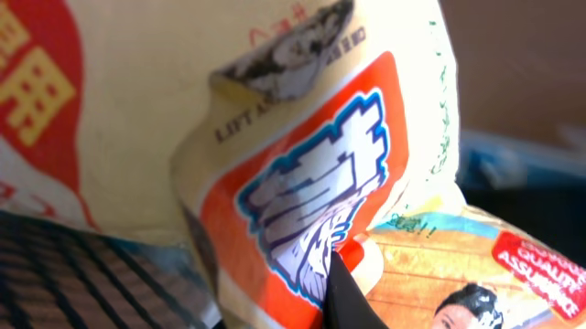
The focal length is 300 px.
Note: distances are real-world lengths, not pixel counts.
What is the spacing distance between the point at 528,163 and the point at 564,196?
84 millimetres

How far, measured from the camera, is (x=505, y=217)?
0.593 metres

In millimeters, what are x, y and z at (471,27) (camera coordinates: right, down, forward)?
(235, -184, 394)

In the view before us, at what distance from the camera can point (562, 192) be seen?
57.0 centimetres

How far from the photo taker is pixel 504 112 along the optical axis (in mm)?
502

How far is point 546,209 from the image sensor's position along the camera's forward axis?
1.868 feet

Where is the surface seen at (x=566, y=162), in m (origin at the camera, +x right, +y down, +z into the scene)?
(0.497, -0.005, 0.539)

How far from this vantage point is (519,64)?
407 mm

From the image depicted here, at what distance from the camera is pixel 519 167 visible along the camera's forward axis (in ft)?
2.010

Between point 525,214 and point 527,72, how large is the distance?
1.023ft

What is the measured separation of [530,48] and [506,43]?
0.028 meters

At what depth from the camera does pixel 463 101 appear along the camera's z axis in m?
0.524

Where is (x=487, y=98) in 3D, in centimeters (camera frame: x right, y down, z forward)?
(32.0, -11.2, 49.1)

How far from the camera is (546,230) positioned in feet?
1.834

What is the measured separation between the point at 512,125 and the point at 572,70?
0.492 feet

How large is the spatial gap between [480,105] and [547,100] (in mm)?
93

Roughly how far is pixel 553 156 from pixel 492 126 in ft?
0.409

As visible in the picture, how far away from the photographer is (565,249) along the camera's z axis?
1.759 feet
